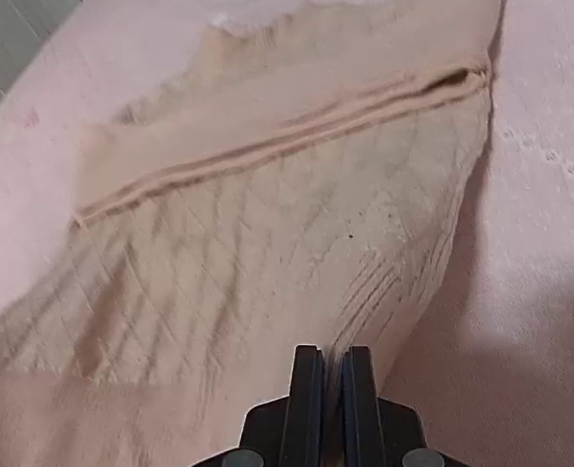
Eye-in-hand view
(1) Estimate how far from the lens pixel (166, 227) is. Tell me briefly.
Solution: Pixel (166, 227) sits about 37.8 centimetres away.
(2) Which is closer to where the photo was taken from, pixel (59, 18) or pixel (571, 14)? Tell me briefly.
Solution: Pretty sure it's pixel (571, 14).
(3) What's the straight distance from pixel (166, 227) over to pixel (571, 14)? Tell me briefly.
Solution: approx 35.4 centimetres
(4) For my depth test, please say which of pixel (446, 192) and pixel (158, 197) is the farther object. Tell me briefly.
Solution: The farther one is pixel (158, 197).
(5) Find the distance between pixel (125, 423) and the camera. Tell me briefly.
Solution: Looks like 26.4 centimetres.
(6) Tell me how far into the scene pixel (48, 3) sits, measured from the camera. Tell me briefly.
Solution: Estimated at 220.9 centimetres.
